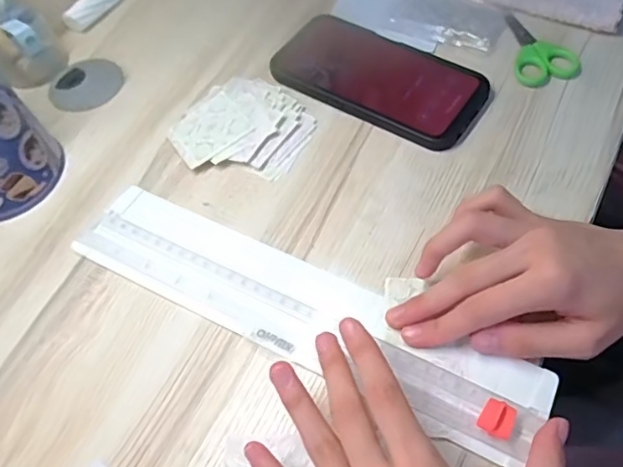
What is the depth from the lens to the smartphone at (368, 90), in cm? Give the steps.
Edge pixels: (288, 41), (474, 122)
Real size across the view ≈ 15.7 cm
Size in pixels = √((474 − 288)² + (122 − 41)²) = 203 px
Focal length ≈ 550 px
Distance from the camera = focal length × real size / size in pixels = 550 × 15.7 / 203 = 42.5 cm
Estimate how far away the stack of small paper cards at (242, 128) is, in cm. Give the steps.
Edge pixels: (170, 128), (315, 128)
Real size across the view ≈ 10.9 cm
Size in pixels = 315 − 170 = 145 px
Distance from the camera = focal length × real size / size in pixels = 550 × 10.9 / 145 = 41.3 cm
